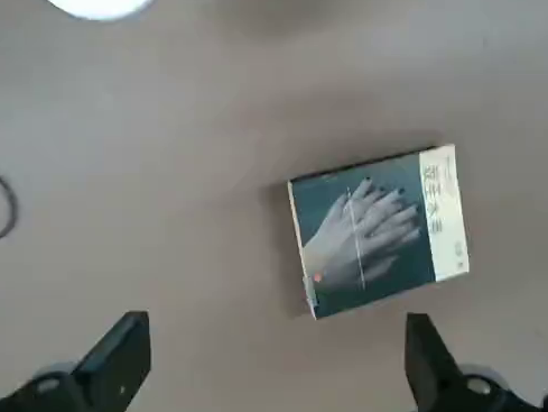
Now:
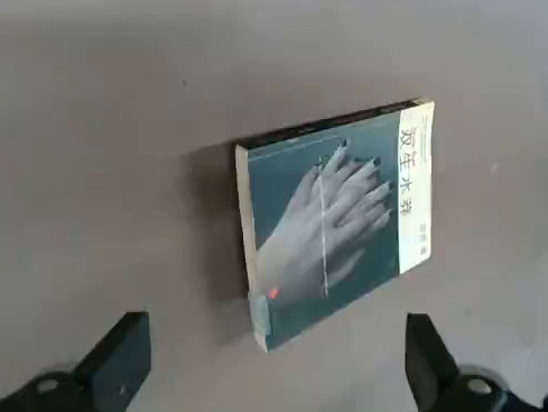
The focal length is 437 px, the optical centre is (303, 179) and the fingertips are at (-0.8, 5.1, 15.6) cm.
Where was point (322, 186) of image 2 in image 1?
[352, 207]
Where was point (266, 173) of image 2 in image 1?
[307, 197]
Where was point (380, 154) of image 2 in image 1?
[404, 185]
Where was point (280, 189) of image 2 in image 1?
[319, 208]
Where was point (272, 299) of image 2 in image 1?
[317, 282]
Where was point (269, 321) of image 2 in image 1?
[315, 296]
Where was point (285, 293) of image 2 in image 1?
[327, 279]
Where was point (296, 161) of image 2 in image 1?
[332, 190]
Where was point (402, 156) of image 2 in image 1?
[427, 187]
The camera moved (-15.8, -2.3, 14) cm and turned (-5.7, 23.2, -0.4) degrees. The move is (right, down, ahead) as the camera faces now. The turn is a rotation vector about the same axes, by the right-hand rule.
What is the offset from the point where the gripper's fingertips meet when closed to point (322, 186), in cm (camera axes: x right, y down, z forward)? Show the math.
Same point in image 1: (352, 207)
Lens distortion: small
Corrected for the turn = (352, 207) rotated by (5.7, -23.2, 0.4) degrees = (171, 163)
Shift in x = 171 - 322 = -151 px
Pixels from centre = 171 - 303 = -132 px
Depth = (focal length * move right - pixels from centre * move ahead) / shift = (437 * (-15.8) - (-132) * 14) / (-151) = (-6904.6 - (-1848)) / (-151) = -5056.6 / (-151) = 33.5 cm
Right of the camera = (x - centre x) * depth / focal length = (322 - 303) * 33.5 / 437 = 1.5 cm
Down from the camera = (y - centre y) * depth / focal length = (186 - 179) * 33.5 / 437 = 0.5 cm
Offset = (right, down, depth) - fingertips = (1.5, 0.5, 33.5) - (-0.8, 5.1, 15.6) = (2.3, -4.6, 17.9) cm
Between the fingers? no
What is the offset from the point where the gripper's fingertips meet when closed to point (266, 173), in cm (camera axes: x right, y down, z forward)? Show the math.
Same point in image 1: (307, 197)
Lens distortion: small
Corrected for the turn = (307, 197) rotated by (5.7, -23.2, 0.4) degrees = (120, 152)
Shift in x = 120 - 266 = -146 px
Pixels from centre = 120 - 303 = -183 px
Depth = (focal length * move right - pixels from centre * move ahead) / shift = (437 * (-15.8) - (-183) * 14) / (-146) = (-6904.6 - (-2562)) / (-146) = -4342.6 / (-146) = 29.7 cm
Right of the camera = (x - centre x) * depth / focal length = (266 - 303) * 29.7 / 437 = -2.5 cm
Down from the camera = (y - centre y) * depth / focal length = (173 - 179) * 29.7 / 437 = -0.4 cm
Offset = (right, down, depth) - fingertips = (-2.5, -0.4, 29.7) - (-0.8, 5.1, 15.6) = (-1.7, -5.5, 14.1) cm
Between the fingers? no
